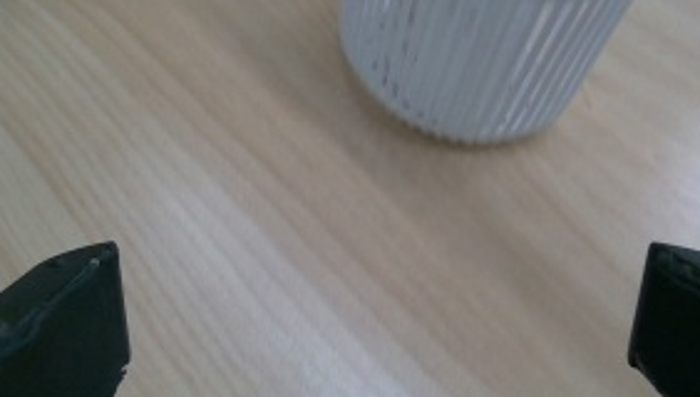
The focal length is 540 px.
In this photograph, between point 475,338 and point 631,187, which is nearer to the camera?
point 475,338

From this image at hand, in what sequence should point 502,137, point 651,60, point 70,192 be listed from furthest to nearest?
point 651,60
point 502,137
point 70,192

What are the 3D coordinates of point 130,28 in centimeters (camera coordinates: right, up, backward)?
(-11.2, 8.6, -27.4)

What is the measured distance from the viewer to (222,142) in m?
0.234

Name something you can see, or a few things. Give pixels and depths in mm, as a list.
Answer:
- basket (487,33): 192 mm

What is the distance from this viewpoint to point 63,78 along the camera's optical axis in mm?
248

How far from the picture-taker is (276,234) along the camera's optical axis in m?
0.208

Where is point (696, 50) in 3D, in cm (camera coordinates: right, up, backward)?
(19.5, 8.3, -31.6)

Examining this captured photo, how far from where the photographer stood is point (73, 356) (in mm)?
69

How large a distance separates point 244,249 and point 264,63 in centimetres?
10.8

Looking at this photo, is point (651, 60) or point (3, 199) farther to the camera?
point (651, 60)

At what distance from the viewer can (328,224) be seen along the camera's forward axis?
0.214 meters

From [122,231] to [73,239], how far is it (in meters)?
0.018

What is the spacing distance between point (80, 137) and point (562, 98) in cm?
20.5

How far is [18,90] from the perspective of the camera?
9.48 inches

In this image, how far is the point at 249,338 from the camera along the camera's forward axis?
18.1 centimetres

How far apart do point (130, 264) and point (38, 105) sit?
9.7 centimetres

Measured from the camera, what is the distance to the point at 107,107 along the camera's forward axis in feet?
0.784
